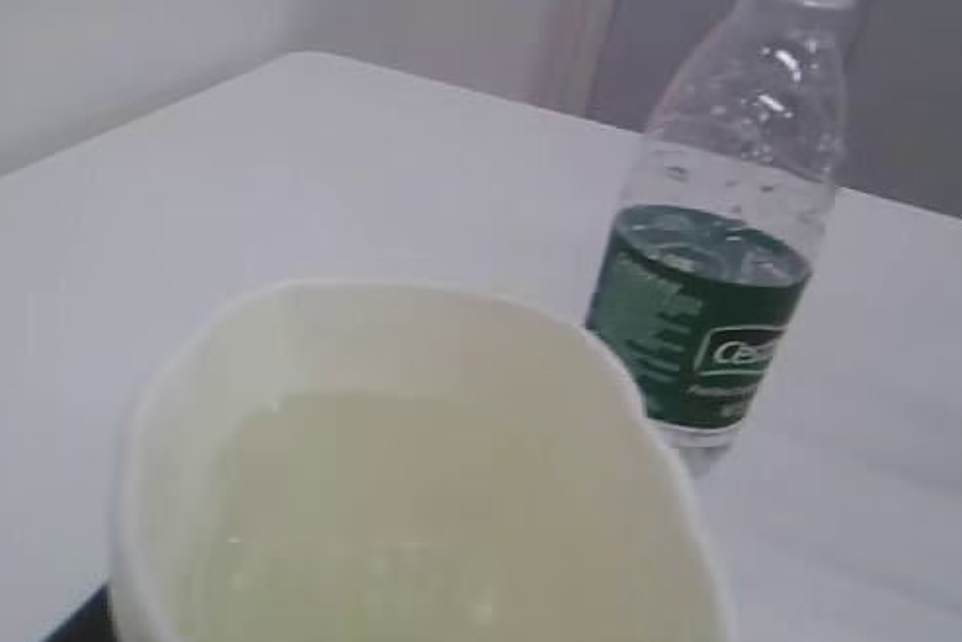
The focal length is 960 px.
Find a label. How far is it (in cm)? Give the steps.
Pixel: (693, 336)
Endpoints: (598, 284), (773, 350)
Apparent size = sqrt((773 - 598)^2 + (350 - 284)^2) = 187 px
True size: about 5.6 cm
Depth = focal length * true size / apparent size = 960 * 5.6 / 187 = 28.7 cm
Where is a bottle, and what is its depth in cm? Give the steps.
Pixel: (715, 235)
Endpoints: (639, 156), (824, 218)
Apparent size = sqrt((824 - 639)^2 + (218 - 156)^2) = 195 px
True size: about 5.6 cm
Depth = focal length * true size / apparent size = 960 * 5.6 / 195 = 27.6 cm
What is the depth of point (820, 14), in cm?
26.3
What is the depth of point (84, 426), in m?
0.311
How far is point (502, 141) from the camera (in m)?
0.577
